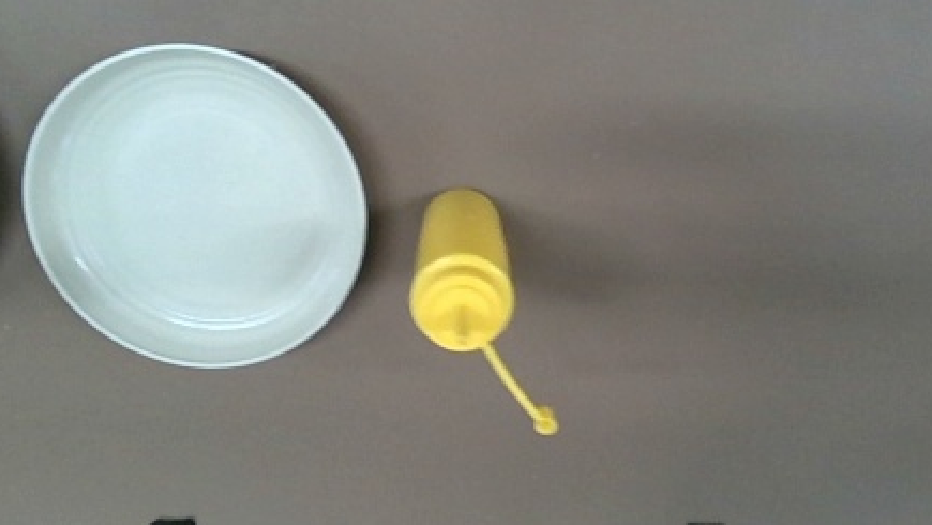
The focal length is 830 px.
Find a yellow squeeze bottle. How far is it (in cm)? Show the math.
Pixel: (463, 286)
Edge pixels: (426, 333), (512, 308)
Apparent size = sqrt((512 - 426)^2 + (333 - 308)^2) = 90 px
Physical size ≈ 4.2 cm
Depth = focal length * physical size / apparent size = 830 * 4.2 / 90 = 38.7 cm
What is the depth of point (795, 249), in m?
0.54
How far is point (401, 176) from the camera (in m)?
0.51
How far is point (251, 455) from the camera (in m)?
0.57
